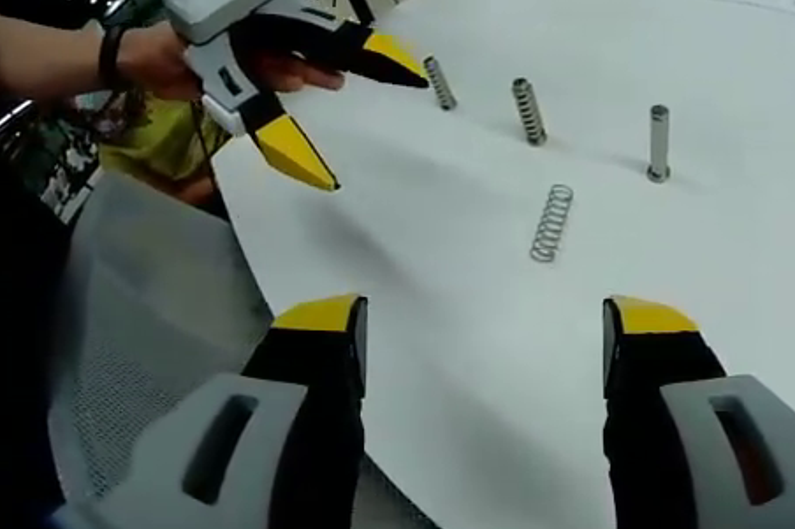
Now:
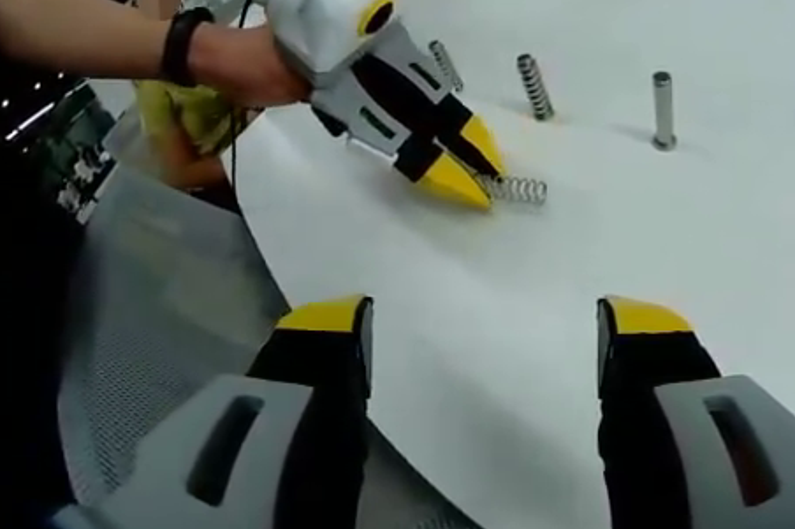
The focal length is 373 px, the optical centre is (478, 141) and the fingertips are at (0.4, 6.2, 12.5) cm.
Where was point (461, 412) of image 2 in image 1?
[452, 418]
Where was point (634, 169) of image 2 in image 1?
[627, 200]
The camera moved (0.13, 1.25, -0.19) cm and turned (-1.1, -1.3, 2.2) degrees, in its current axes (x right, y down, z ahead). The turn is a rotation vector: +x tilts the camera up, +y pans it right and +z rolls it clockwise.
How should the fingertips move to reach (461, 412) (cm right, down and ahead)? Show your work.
In image 1: (452, 418)
Lens distortion: too large to triangulate
Depth by eye ≈ 16.2 cm
Right of the camera ≈ -0.9 cm
Down from the camera ≈ 14.5 cm
From the fingertips = (right, down, depth) − fingertips = (-0.9, 14.5, 16.2) − (0.4, 6.2, 12.5) = (-1.3, 8.3, 3.7) cm
Is that point where the fingertips would close? no
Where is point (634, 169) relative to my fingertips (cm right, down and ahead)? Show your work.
In image 1: (627, 200)
Lens distortion: too large to triangulate
Depth by eye ≈ 23.5 cm
Right of the camera ≈ 10.4 cm
Down from the camera ≈ 1.9 cm
From the fingertips = (right, down, depth) − fingertips = (10.4, 1.9, 23.5) − (0.4, 6.2, 12.5) = (10.0, -4.3, 11.0) cm
Is that point where the fingertips would close? no
